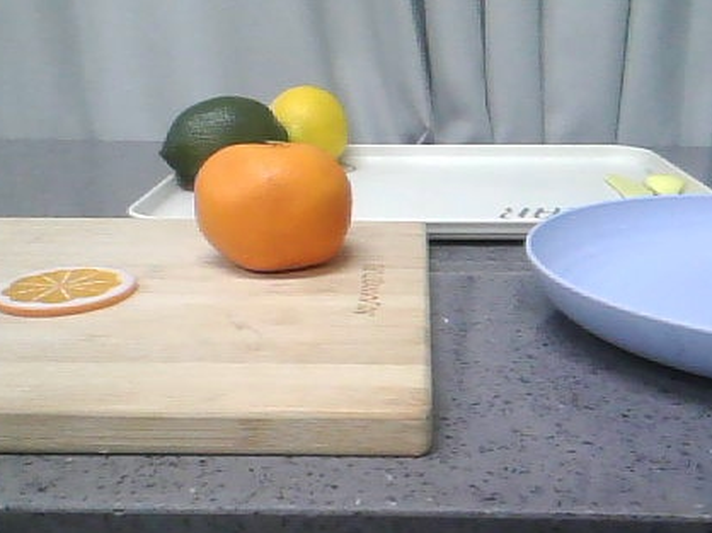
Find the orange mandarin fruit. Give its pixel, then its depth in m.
(258, 205), 0.367 m
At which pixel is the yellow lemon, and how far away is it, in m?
(309, 114), 0.644 m
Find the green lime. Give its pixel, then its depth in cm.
(206, 125), 58.9 cm
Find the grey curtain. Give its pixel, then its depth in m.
(407, 57), 0.791 m
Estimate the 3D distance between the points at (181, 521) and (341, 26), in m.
0.709
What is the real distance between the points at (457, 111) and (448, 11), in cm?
9.1
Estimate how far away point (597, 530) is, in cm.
24.5
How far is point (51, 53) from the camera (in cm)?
80.5
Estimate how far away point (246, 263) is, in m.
0.380
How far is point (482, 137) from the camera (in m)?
0.827
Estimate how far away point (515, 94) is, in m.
0.806
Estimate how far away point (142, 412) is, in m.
0.266
